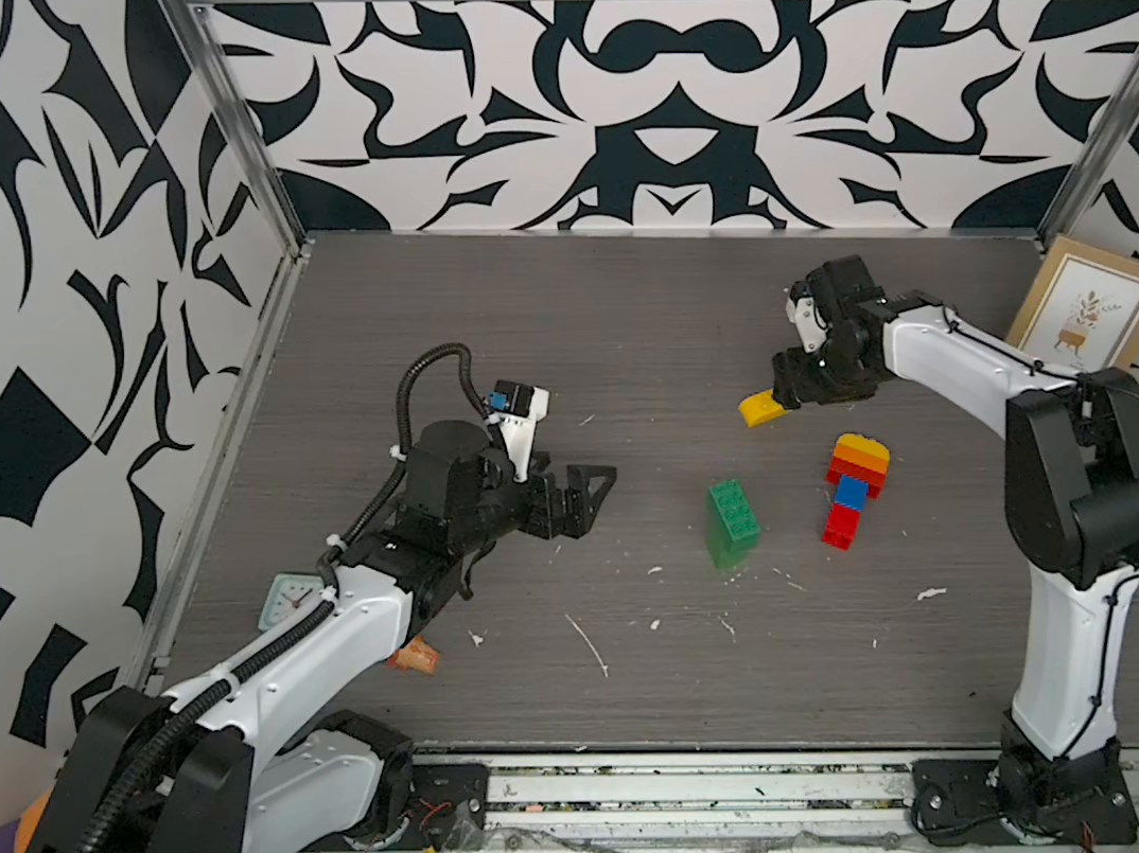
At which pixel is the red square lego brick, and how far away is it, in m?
(840, 530), 0.906 m
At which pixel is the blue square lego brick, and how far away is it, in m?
(846, 495), 0.963 m
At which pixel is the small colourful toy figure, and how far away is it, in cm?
(417, 654), 82.3 cm
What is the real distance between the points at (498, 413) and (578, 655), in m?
0.29
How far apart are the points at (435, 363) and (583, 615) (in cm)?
38.7
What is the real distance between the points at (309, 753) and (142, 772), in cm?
23.1
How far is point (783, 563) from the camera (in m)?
0.91
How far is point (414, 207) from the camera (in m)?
1.23
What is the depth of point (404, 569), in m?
0.62
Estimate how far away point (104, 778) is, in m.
0.42
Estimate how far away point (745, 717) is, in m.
0.81
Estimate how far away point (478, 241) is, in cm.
122.9
